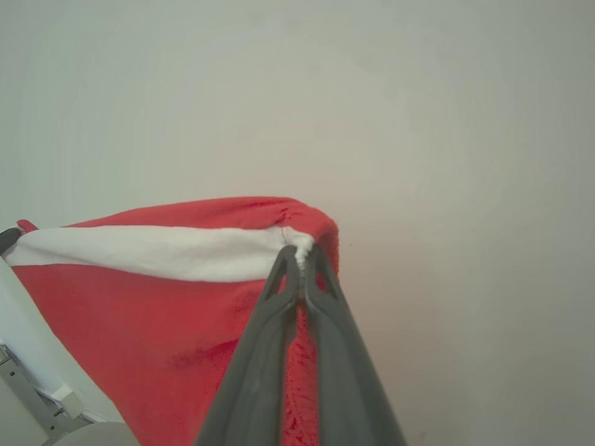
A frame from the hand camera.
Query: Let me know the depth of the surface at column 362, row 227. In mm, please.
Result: about 285 mm
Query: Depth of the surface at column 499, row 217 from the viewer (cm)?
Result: about 22.3 cm
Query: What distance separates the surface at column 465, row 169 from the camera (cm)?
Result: about 22.8 cm
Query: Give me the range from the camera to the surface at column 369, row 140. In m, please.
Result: about 0.261 m
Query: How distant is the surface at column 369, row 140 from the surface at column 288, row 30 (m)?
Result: about 0.135 m
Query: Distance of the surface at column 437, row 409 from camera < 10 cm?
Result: no
